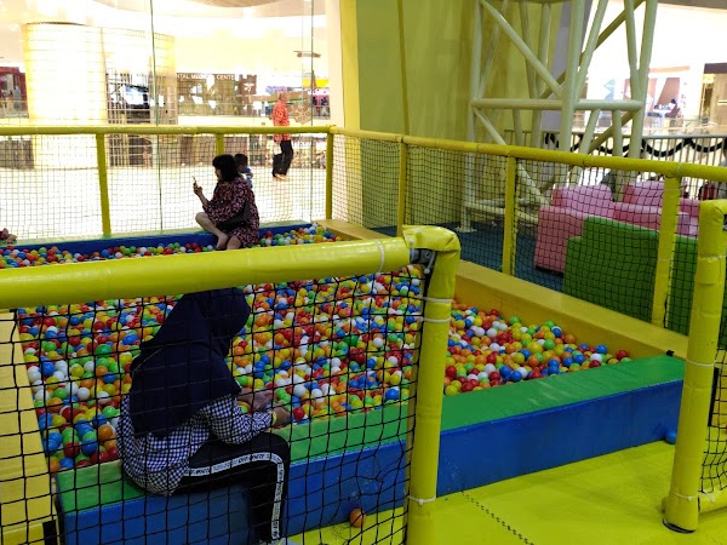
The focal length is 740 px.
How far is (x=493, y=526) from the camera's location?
2.63m

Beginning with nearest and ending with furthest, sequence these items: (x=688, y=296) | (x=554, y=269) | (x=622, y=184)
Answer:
(x=688, y=296), (x=554, y=269), (x=622, y=184)

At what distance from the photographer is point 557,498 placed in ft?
9.29

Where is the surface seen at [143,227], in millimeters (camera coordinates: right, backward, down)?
(-2379, -7930, -492)

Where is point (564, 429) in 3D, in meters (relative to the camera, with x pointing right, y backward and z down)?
(0.82, -3.05, 0.64)

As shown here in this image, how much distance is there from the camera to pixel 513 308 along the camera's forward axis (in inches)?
191

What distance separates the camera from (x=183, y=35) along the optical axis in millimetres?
7961

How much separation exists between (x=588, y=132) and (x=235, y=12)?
414 cm

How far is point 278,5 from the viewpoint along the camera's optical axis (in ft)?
28.1

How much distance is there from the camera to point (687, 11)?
14.2 metres

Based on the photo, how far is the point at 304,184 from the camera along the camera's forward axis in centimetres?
865

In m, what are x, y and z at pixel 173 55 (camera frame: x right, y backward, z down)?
(-2.05, -7.93, -2.35)

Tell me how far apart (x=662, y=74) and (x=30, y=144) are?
1252cm

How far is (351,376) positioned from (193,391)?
1.94 meters

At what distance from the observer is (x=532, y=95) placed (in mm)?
8359

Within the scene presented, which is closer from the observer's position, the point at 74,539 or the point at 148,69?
the point at 74,539

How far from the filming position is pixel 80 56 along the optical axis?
755 cm

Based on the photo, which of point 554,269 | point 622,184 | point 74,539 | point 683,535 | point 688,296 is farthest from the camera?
point 622,184

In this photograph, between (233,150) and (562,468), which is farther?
(233,150)

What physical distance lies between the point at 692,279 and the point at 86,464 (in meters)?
3.20

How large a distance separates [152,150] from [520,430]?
19.7 feet

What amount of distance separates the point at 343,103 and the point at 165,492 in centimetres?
679

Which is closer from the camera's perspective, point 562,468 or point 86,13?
point 562,468
